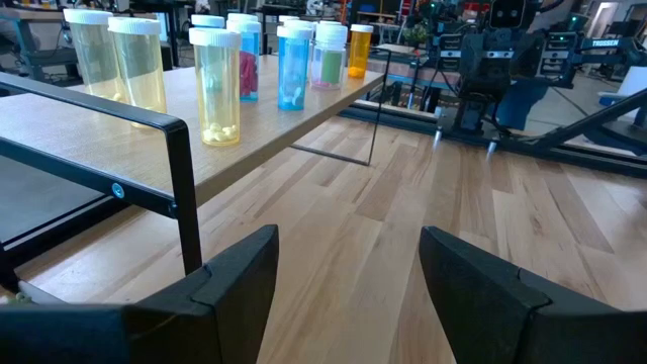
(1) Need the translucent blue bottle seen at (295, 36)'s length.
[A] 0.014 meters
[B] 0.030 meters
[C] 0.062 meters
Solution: [C]
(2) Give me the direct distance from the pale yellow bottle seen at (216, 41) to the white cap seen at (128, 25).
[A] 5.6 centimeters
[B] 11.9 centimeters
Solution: [A]
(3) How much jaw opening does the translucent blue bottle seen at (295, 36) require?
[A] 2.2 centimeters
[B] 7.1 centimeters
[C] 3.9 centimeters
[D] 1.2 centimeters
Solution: [A]
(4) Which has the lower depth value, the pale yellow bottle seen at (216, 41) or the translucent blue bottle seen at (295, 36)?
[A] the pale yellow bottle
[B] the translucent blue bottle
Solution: [A]
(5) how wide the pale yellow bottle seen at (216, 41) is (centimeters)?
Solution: 2.2 centimeters
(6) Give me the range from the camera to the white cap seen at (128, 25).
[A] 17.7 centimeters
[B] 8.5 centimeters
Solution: [A]
